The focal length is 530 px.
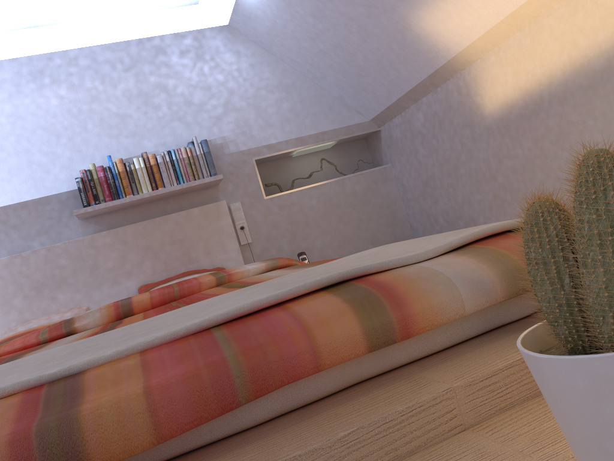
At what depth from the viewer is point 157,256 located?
3.37 m

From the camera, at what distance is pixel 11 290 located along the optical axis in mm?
3111

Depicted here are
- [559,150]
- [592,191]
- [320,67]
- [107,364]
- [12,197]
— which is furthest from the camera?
[320,67]

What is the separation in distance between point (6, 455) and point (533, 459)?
542mm

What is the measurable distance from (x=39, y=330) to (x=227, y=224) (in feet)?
4.57

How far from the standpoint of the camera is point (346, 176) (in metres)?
3.91

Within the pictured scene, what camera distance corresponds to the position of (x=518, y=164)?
9.08 feet

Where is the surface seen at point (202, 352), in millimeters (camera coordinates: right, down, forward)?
(-136, 159, 693)

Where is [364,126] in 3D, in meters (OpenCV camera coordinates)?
(0.43, -0.78, 3.99)

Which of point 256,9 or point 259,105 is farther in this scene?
point 259,105

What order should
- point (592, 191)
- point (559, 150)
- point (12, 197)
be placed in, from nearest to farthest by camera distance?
1. point (592, 191)
2. point (559, 150)
3. point (12, 197)

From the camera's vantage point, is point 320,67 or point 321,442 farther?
point 320,67

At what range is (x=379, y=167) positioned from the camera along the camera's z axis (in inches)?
157

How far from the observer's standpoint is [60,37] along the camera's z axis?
3438 millimetres

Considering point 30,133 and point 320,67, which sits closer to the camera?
point 30,133

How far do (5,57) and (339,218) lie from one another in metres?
2.41

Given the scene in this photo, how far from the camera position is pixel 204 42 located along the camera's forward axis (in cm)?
371

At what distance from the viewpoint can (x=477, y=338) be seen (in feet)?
2.63

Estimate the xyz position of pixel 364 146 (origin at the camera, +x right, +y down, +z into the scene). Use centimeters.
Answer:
(46, -68, 431)

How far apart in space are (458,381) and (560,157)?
2183mm

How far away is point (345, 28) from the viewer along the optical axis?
3.16 m

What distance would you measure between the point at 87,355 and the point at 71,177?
2905mm

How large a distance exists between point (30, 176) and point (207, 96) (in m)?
1.24
